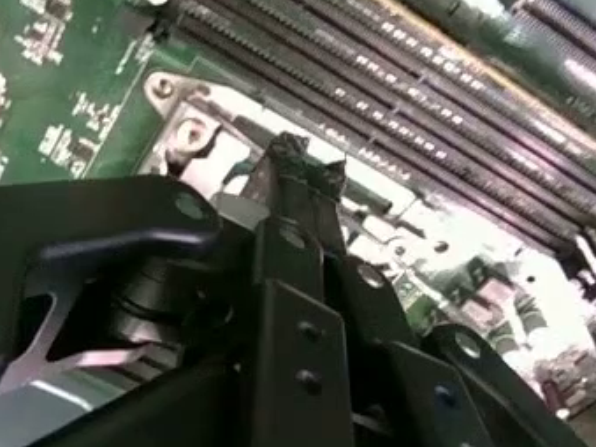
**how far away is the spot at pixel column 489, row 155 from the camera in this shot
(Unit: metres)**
0.192 m.

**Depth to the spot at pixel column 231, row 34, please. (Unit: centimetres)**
17.3 cm.

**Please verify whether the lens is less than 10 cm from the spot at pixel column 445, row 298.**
No.

